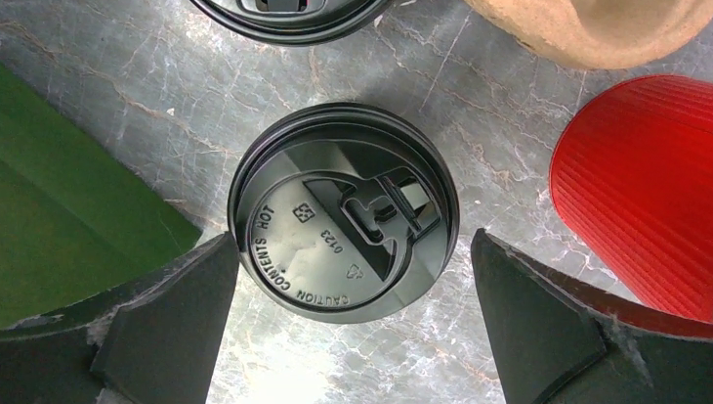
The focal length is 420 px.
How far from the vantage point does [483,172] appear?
9.95 inches

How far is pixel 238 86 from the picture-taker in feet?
0.78

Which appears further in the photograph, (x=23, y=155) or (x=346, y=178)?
(x=23, y=155)

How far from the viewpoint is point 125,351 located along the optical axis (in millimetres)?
79

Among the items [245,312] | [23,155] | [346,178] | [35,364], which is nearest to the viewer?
[35,364]

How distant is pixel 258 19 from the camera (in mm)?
126

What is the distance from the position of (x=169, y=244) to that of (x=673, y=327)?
0.24 metres

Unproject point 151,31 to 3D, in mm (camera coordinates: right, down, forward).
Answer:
(-111, -92, 226)

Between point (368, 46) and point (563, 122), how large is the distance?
0.12 m

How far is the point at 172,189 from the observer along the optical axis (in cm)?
26.3

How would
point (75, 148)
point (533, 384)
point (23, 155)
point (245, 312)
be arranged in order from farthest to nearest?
point (245, 312), point (75, 148), point (23, 155), point (533, 384)

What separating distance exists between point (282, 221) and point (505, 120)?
0.15 meters

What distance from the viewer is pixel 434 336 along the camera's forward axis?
0.995 ft

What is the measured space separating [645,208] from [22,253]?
0.865 ft

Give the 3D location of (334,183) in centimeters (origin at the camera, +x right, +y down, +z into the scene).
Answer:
(-0.8, -0.7, 14.9)

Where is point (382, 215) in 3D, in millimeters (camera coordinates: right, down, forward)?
(9, 5, 152)

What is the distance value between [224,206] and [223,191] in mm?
11

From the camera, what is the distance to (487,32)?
221 mm

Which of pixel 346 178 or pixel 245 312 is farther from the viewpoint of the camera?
pixel 245 312

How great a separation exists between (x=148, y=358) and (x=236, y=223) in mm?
75

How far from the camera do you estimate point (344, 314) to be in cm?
16.9

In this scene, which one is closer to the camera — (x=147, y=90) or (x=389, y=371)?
(x=147, y=90)

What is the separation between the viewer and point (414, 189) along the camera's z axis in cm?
14.4
